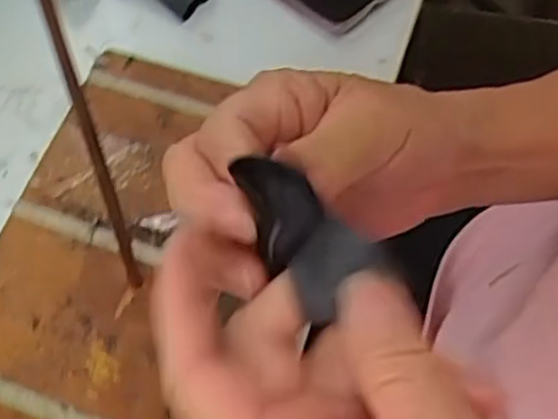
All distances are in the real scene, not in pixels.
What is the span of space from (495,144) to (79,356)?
0.23 meters

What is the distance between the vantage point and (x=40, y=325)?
37.0 cm

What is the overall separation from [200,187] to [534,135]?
16.0 cm

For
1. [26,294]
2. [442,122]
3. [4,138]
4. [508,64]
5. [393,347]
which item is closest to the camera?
[393,347]

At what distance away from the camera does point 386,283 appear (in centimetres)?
19.5

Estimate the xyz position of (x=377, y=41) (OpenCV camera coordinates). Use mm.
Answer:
(66, -119, 500)

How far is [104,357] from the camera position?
36.7cm

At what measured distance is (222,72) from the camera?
47.1cm

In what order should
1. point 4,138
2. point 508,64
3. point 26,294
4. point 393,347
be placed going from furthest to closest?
point 508,64
point 4,138
point 26,294
point 393,347

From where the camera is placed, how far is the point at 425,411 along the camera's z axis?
17.2 cm

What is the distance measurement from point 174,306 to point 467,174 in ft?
0.50

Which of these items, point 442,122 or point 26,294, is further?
point 26,294

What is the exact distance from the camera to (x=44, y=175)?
409mm

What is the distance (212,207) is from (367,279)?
0.166 feet

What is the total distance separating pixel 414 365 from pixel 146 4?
1.302 ft

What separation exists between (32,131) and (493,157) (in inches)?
11.25

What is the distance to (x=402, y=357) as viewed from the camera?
0.18 metres

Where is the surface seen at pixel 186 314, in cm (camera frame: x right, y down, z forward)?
(-2.6, 2.9, 19.0)

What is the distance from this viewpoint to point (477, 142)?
28.9cm

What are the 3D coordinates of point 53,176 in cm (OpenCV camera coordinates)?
(-14.0, -2.0, 40.8)

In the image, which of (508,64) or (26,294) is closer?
(26,294)

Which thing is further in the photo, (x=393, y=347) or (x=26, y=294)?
(x=26, y=294)

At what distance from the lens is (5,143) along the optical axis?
0.43 metres
